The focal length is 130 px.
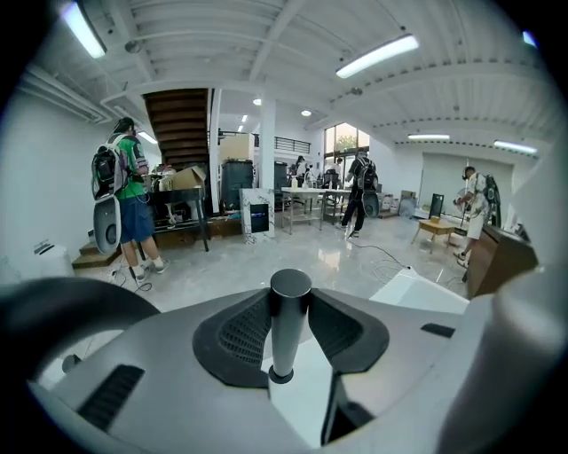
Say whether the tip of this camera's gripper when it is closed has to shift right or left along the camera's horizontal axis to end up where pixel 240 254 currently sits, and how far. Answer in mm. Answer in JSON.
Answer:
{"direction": "left", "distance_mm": 625}

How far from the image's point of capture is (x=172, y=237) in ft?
5.72

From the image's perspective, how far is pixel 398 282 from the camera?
1.264 feet

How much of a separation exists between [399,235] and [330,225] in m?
1.55

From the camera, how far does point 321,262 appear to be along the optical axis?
5.015ft

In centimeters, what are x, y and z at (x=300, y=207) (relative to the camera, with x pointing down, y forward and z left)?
(-47.0, 345.6, -34.2)

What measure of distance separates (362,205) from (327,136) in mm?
6065

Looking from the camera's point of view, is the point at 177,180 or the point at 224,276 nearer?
the point at 224,276

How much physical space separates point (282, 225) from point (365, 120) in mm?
3807

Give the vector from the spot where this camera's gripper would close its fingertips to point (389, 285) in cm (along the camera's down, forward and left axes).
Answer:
(15.9, 27.2, -35.0)

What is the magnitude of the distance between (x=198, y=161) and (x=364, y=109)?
14.867 feet

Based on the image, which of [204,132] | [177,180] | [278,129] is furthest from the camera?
[278,129]

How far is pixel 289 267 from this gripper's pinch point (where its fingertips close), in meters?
1.40

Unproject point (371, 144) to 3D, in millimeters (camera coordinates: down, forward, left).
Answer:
(-3697, 4968, -3826)

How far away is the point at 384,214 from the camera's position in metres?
3.89

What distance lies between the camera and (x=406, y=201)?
400.3 cm

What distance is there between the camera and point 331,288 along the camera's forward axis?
1.12 metres

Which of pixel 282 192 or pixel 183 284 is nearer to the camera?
pixel 183 284

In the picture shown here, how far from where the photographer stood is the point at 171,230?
143.1cm

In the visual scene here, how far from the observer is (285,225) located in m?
2.84

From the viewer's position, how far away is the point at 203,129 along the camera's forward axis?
7.828ft

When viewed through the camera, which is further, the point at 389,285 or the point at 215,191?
the point at 215,191

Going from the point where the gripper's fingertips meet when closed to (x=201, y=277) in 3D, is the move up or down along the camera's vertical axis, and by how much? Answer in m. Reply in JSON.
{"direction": "down", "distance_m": 0.485}

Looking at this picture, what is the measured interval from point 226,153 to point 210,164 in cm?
166.4

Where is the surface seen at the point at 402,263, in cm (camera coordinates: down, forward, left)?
(51.3, 141.0, -151.6)

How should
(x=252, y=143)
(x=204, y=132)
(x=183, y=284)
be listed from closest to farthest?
(x=183, y=284)
(x=204, y=132)
(x=252, y=143)

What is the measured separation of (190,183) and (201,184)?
0.16 m
